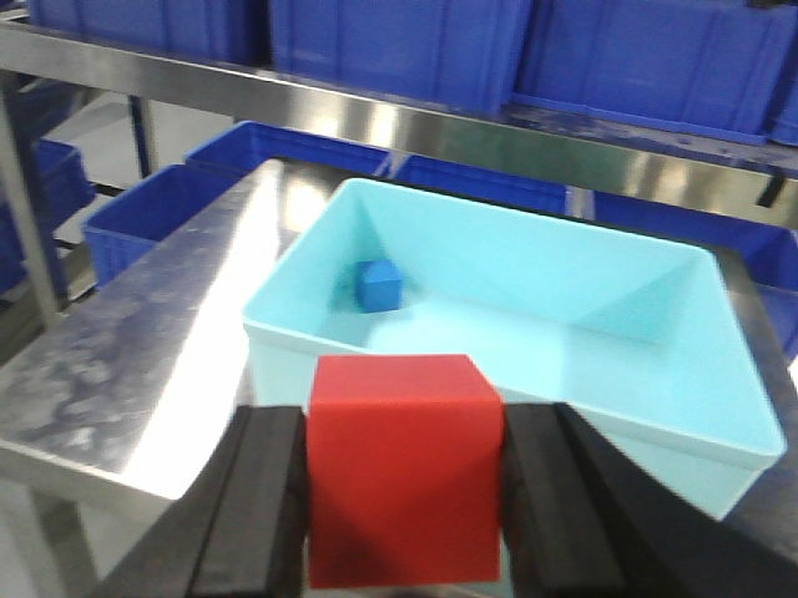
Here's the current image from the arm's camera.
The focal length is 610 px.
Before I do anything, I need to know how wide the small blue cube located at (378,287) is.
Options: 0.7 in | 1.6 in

1.6 in

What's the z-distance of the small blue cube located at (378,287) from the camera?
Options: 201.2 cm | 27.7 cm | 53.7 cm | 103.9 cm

53.7 cm

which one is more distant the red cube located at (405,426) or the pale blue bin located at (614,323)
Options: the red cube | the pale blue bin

the pale blue bin

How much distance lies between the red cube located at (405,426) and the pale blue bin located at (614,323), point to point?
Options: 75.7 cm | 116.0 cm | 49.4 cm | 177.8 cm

49.4 cm

